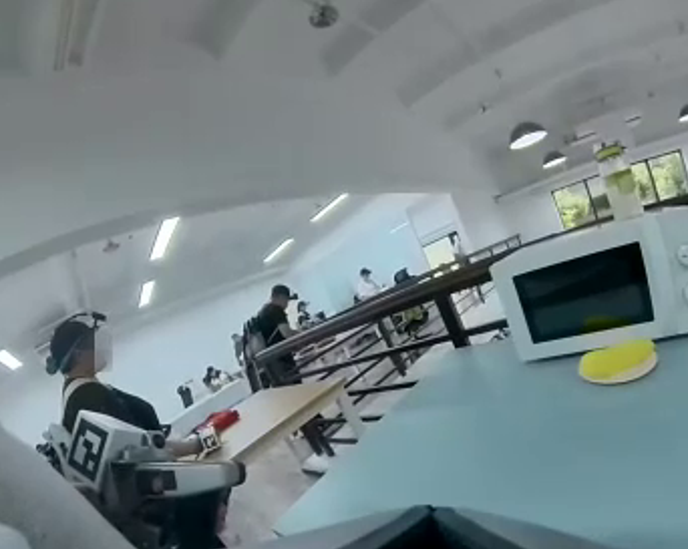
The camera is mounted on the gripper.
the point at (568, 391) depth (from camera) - 16.5 in
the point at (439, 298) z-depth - 42.7 in
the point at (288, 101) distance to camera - 121.5 in
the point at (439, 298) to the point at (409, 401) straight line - 18.1 in
